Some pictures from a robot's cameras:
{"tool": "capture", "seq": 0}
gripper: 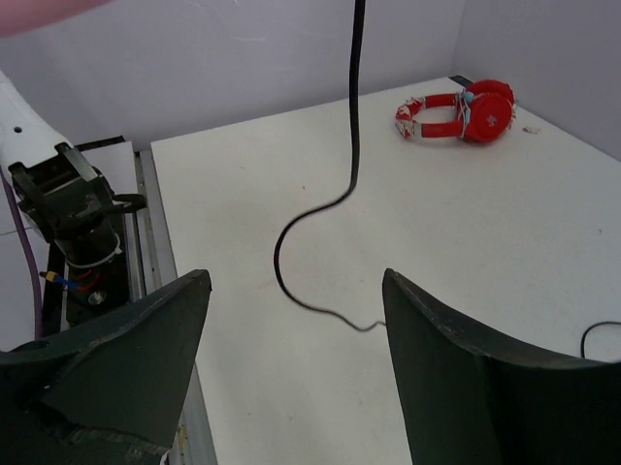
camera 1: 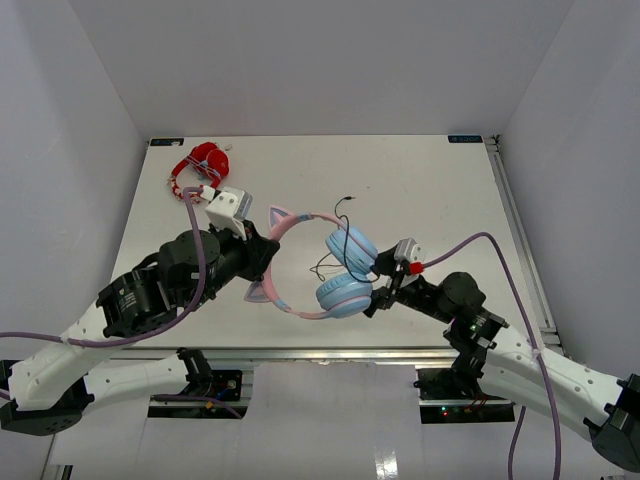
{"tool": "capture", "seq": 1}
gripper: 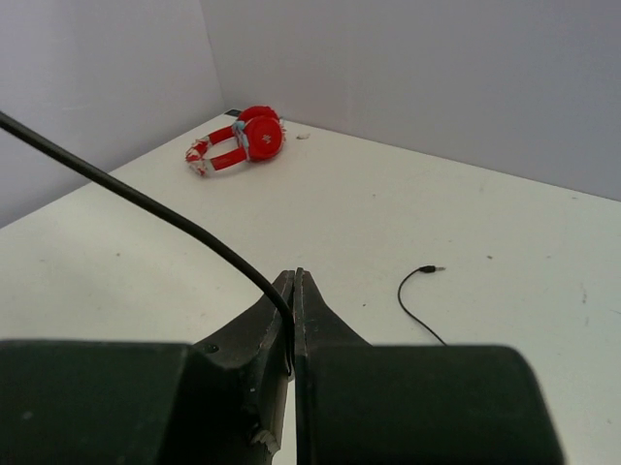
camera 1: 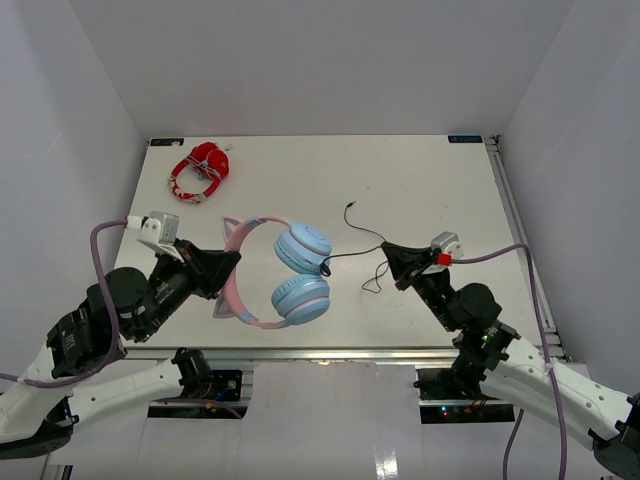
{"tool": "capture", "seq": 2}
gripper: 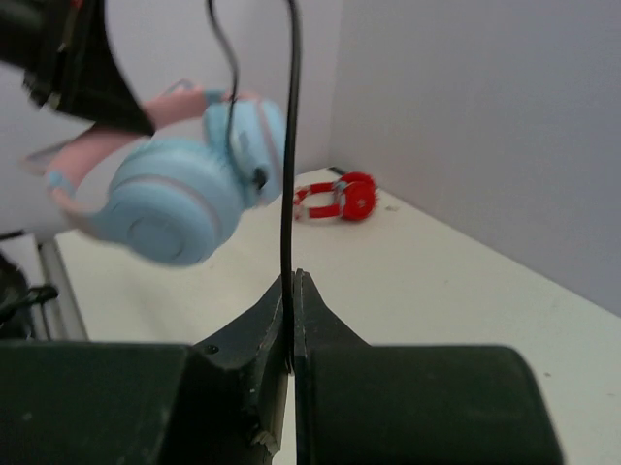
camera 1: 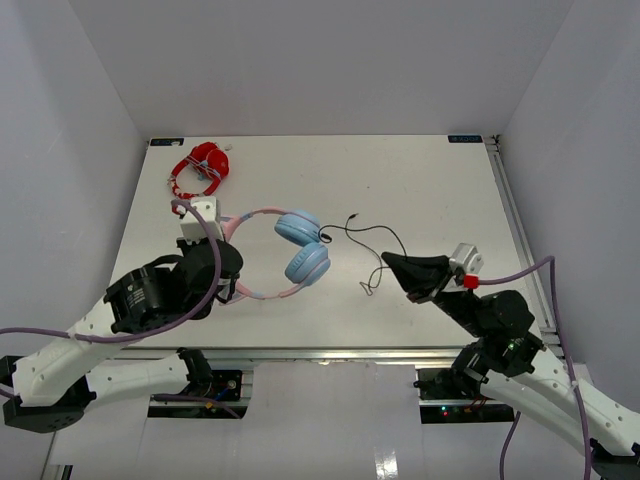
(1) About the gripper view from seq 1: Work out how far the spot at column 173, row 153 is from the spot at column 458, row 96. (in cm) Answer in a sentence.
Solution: As the crow flies, the spot at column 173, row 153 to the spot at column 458, row 96 is 56.9 cm.
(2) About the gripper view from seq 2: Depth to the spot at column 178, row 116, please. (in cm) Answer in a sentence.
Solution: The spot at column 178, row 116 sits 36.1 cm from the camera.
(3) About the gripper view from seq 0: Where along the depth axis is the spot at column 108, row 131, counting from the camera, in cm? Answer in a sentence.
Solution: The spot at column 108, row 131 appears at a camera distance of 69.2 cm.
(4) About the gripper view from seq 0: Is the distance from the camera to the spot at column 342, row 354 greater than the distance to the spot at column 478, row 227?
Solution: no
